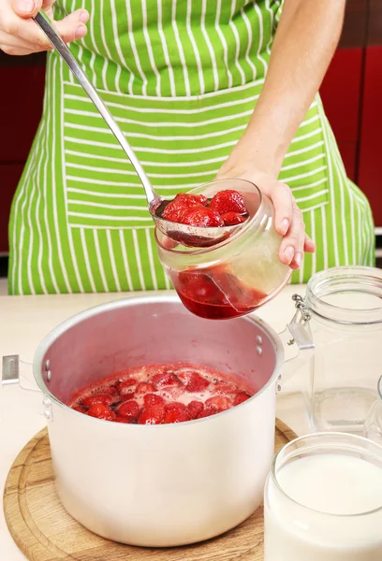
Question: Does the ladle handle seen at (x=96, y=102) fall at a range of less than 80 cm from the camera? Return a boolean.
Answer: False

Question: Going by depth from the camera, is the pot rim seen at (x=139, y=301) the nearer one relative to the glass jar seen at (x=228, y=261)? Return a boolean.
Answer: False

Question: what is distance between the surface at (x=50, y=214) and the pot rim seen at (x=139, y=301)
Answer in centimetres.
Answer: That's roughly 42.7 cm.

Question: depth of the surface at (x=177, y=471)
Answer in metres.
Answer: Its depth is about 0.993 m.

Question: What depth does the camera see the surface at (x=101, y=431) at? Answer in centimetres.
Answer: 97.9 cm from the camera.

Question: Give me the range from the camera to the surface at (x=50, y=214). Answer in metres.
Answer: I'd say 1.582 m.

